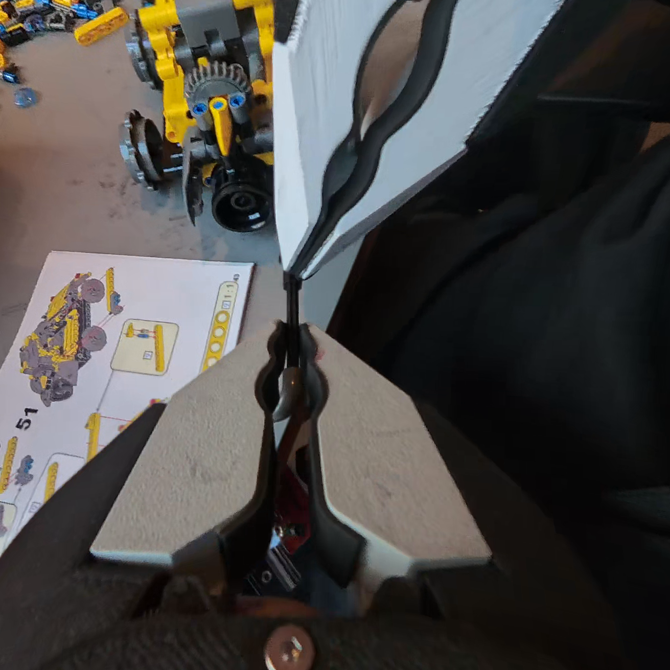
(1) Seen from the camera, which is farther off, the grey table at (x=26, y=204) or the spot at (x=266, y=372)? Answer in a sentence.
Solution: In this photo, of the grey table at (x=26, y=204) and the spot at (x=266, y=372), the more distant one is the grey table at (x=26, y=204).
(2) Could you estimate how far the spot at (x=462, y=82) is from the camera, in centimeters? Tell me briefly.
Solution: The spot at (x=462, y=82) is at a depth of 11.6 cm.
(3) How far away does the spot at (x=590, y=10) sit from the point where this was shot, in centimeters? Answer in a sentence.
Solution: From the viewpoint of this photo, the spot at (x=590, y=10) is 11.2 cm away.
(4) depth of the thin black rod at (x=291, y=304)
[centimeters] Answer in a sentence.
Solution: Measured from the camera, the thin black rod at (x=291, y=304) is 14.5 cm away.
